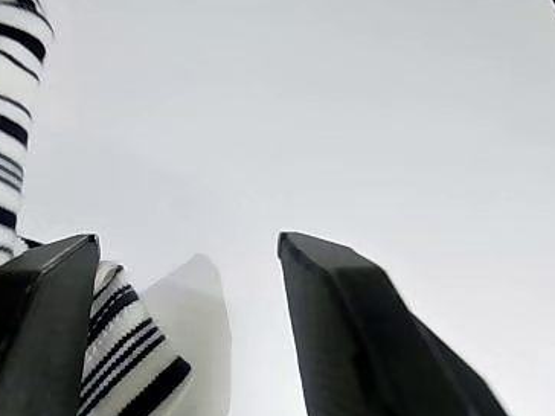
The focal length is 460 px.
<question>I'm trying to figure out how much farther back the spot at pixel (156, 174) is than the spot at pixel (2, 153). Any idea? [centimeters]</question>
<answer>2.7</answer>
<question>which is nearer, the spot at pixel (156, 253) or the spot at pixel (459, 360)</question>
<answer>spot at pixel (459, 360)</answer>
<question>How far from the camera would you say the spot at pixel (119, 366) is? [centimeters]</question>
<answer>9.1</answer>
